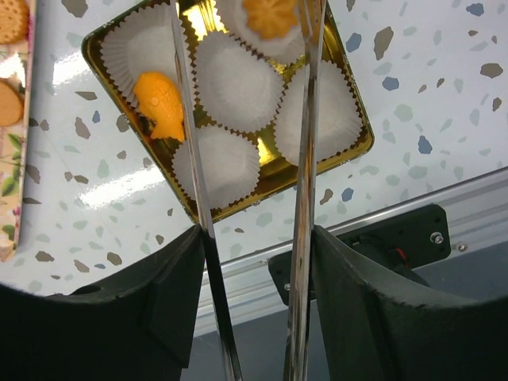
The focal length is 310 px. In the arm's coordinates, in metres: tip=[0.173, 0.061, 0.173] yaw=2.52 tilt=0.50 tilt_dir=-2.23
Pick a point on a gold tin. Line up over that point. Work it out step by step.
Gold tin: pixel (357, 131)
Spot straight below the gripper: (256, 159)
Offset right in the picture ≈ 0.089 m
Offset up in the picture ≈ 0.023 m
Picture right, in the arm's axes = (cos(yaw), sin(yaw)) = (cos(2.52), sin(2.52)) = (-0.813, 0.582)
Picture up, in the arm's axes = (-sin(yaw), cos(yaw)) = (-0.582, -0.813)
Move = offset right × picture right + offset up × picture up = 0.089 × (-0.813, 0.582) + 0.023 × (-0.582, -0.813) = (-0.086, 0.033) m
Goal = tip + move = (0.173, 0.061) + (-0.086, 0.033) = (0.087, 0.094) m
Distance to move = √((-0.086)² + 0.033²) = 0.092 m
Lined up already (within 0.02 m)? 0.092 ≥ 0.02, so no
